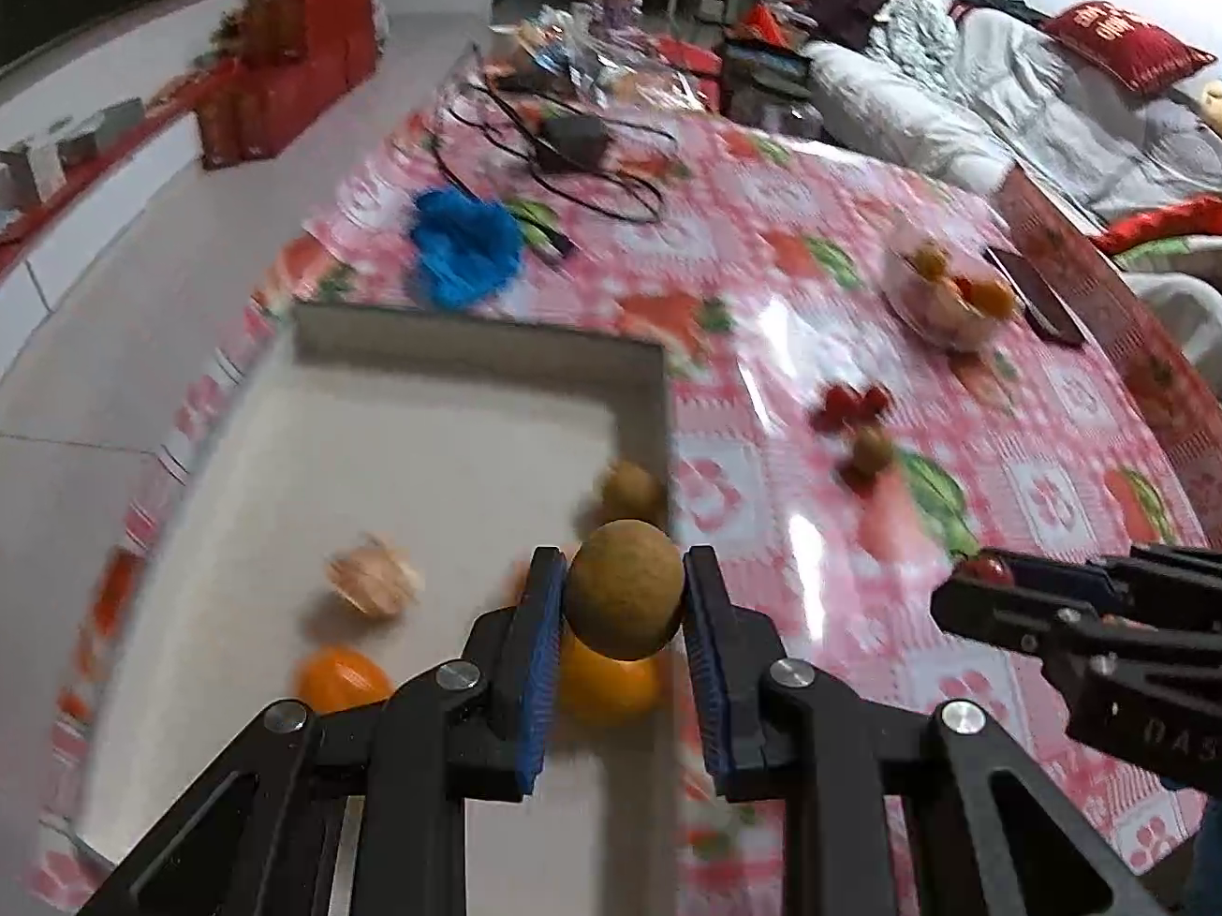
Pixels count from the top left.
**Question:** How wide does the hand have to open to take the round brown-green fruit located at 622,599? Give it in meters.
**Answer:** around 0.021 m

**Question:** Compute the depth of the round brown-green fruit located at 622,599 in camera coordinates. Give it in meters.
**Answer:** around 0.101 m

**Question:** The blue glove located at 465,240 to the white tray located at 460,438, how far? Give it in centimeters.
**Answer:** around 16.8 cm

